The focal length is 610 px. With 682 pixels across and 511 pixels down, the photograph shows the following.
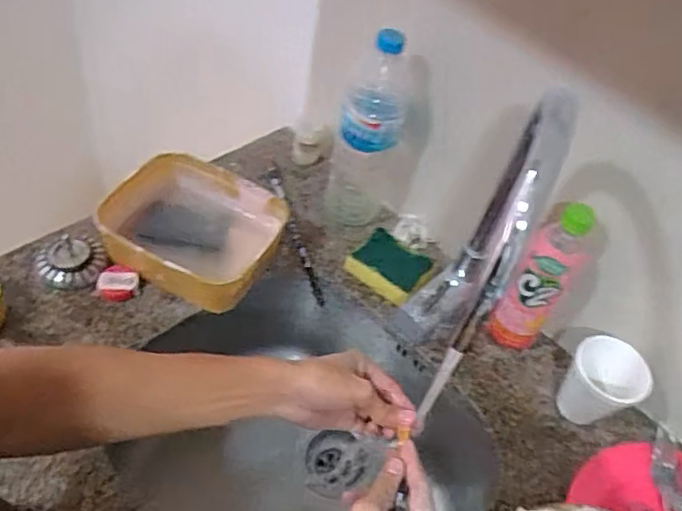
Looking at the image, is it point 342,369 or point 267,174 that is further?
point 267,174

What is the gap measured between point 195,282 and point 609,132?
1.473 feet

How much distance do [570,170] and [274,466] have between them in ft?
1.669

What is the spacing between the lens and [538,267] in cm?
63.9

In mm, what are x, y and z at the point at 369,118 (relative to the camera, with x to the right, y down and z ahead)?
(33, -159, 707)

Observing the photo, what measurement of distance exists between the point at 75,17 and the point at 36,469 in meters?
0.911

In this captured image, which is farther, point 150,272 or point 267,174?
point 267,174

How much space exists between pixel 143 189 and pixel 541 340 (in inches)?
21.25

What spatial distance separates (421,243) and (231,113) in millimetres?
536

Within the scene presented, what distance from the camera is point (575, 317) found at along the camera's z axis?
28.48 inches

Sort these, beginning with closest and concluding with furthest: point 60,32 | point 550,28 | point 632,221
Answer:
1. point 632,221
2. point 550,28
3. point 60,32

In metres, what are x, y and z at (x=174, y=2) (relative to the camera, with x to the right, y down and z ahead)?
(-0.291, -0.441, 1.067)

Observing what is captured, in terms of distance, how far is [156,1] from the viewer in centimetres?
108.2

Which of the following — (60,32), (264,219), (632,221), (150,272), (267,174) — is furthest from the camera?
(60,32)

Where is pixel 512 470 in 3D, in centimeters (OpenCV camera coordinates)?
(18.0, 22.6, 64.0)

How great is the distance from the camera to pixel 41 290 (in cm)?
69.1

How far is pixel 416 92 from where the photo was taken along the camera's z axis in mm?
728

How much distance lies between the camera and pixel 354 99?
713 millimetres

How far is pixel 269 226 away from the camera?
0.783 metres

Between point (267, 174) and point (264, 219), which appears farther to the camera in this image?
point (267, 174)

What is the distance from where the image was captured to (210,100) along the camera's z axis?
117.4cm

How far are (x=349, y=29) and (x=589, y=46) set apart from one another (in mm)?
434

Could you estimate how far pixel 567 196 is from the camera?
0.646 metres
